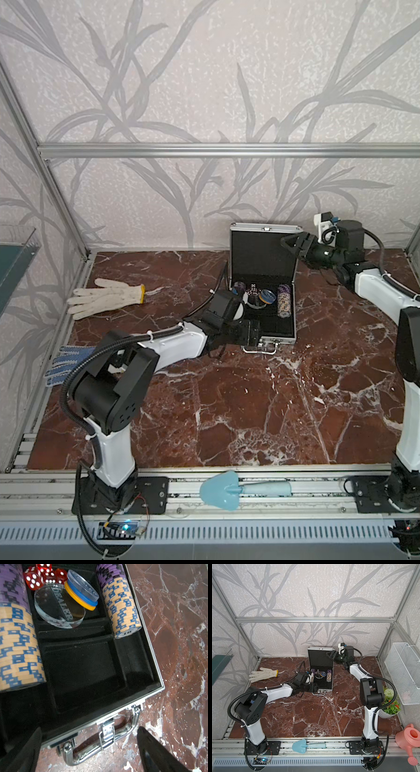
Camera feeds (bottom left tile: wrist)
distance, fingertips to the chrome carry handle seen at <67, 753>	5 centimeters
